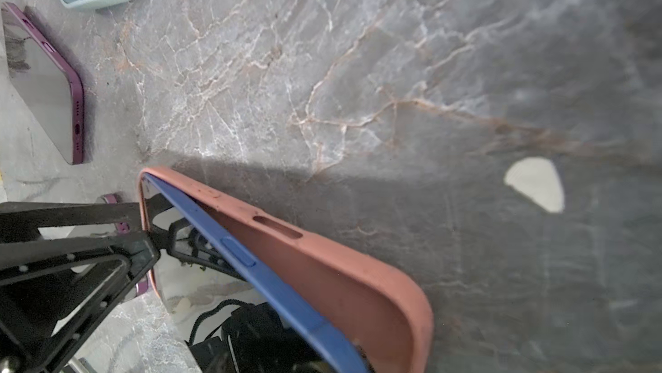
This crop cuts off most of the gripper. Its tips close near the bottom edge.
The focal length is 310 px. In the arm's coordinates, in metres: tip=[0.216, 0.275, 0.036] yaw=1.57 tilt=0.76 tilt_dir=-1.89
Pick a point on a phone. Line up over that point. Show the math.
Phone: at (46, 80)
Where the gripper would land: (284, 371)
Gap right in the picture: about -0.253 m
Gap up in the picture: about 0.096 m
Picture right, in the arm's axes = (cos(yaw), sin(yaw)) = (cos(1.57), sin(1.57)) = (0.001, 1.000)
Picture up, in the arm's axes = (-sin(yaw), cos(yaw)) = (-1.000, 0.001)
Move = gap right * picture right + gap up * picture up = -0.253 * (0.001, 1.000) + 0.096 * (-1.000, 0.001) = (-0.096, -0.253) m
New position = tip + move = (0.216, 0.275) + (-0.096, -0.253) = (0.120, 0.022) m
Distance to move = sqrt((-0.096)^2 + (-0.253)^2) = 0.271 m
Lined up already (within 0.02 m)? 0.271 >= 0.02, so no
